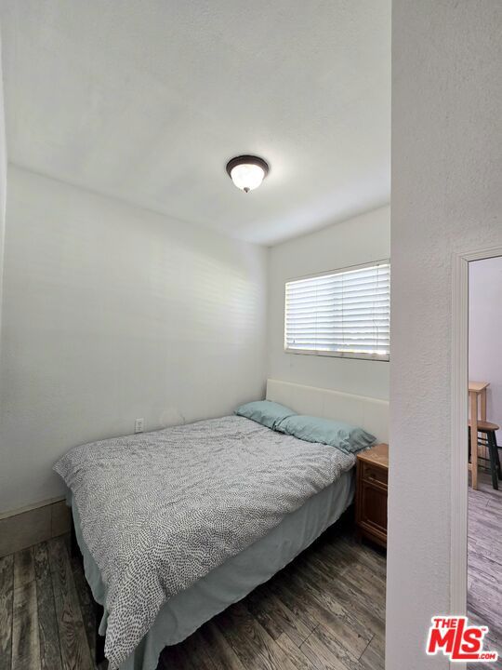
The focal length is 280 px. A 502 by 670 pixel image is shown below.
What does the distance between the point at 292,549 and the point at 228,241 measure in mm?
2818

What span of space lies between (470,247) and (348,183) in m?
1.64

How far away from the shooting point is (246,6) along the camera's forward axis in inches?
40.3

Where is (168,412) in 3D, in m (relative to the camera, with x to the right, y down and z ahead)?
(-0.78, 0.74, 2.69)

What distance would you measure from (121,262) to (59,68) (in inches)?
52.2

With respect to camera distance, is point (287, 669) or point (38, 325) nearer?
point (287, 669)

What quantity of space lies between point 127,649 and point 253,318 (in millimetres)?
2801

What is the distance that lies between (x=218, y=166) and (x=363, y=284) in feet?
5.20

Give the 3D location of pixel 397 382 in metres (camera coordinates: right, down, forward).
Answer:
(0.46, 0.15, 0.89)

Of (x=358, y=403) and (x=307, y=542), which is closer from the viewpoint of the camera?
(x=307, y=542)

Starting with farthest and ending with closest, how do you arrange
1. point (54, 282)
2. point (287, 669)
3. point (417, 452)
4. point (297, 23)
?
1. point (54, 282)
2. point (287, 669)
3. point (297, 23)
4. point (417, 452)

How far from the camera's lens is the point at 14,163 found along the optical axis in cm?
197

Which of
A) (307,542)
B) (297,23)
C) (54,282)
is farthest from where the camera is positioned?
(54,282)

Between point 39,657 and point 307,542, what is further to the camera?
point 307,542

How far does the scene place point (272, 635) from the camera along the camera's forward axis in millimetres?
1416

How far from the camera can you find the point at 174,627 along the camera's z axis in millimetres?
1224

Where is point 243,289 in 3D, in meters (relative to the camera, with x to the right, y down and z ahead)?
(-0.09, -0.53, 3.31)

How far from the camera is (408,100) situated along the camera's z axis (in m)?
0.90

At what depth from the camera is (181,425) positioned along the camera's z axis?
8.90 feet

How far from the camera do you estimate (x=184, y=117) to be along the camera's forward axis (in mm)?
1521

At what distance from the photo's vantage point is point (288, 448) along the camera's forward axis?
7.38 feet

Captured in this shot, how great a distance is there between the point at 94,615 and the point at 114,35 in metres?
2.72

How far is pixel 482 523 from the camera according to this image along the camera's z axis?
705mm
